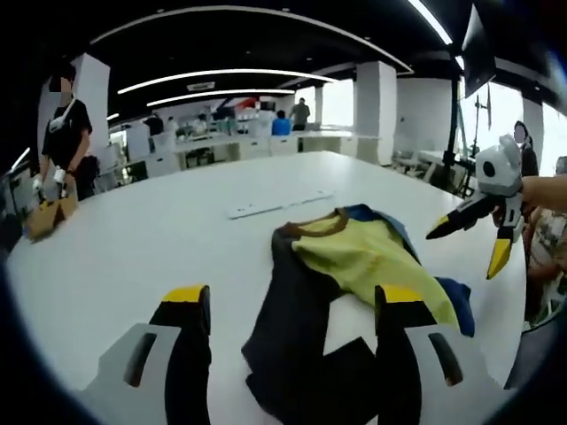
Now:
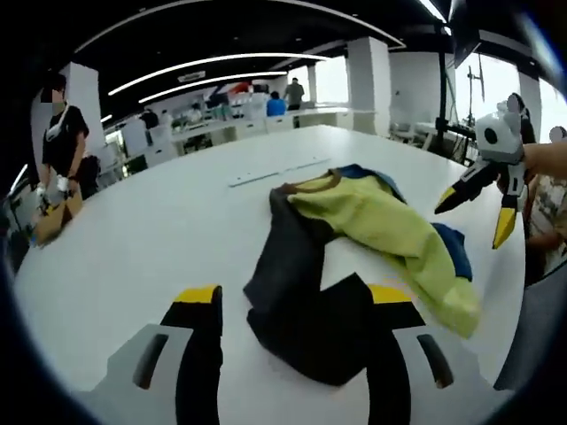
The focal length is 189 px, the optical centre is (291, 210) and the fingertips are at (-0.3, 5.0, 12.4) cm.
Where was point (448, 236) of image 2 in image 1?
[455, 293]
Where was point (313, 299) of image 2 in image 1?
[316, 368]
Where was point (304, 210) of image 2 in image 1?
[309, 261]
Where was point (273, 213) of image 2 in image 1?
[275, 260]
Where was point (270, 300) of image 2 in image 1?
[271, 367]
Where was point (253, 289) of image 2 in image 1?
[252, 350]
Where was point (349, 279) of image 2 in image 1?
[354, 343]
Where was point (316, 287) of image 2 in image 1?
[319, 352]
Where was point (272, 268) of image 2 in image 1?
[273, 326]
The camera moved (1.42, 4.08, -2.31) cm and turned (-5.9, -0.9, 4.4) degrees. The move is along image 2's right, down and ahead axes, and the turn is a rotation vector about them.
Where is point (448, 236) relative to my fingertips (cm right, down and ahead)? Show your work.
Same point in image 1: (455, 293)
Lens distortion: too large to triangulate
Depth by eye ≈ 17.7 cm
Right of the camera ≈ 20.2 cm
Down from the camera ≈ 3.4 cm
Offset = (right, down, depth) − fingertips = (20.2, 3.4, 17.7) − (-0.3, 5.0, 12.4) = (20.5, -1.6, 5.3) cm
Between the fingers? no
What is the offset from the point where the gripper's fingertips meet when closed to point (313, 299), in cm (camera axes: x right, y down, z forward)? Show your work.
Same point in image 1: (316, 368)
Lens distortion: too large to triangulate
Depth by eye ≈ 16.3 cm
Right of the camera ≈ 2.1 cm
Down from the camera ≈ 8.5 cm
Offset = (right, down, depth) − fingertips = (2.1, 8.5, 16.3) − (-0.3, 5.0, 12.4) = (2.4, 3.5, 3.9) cm
Between the fingers? no
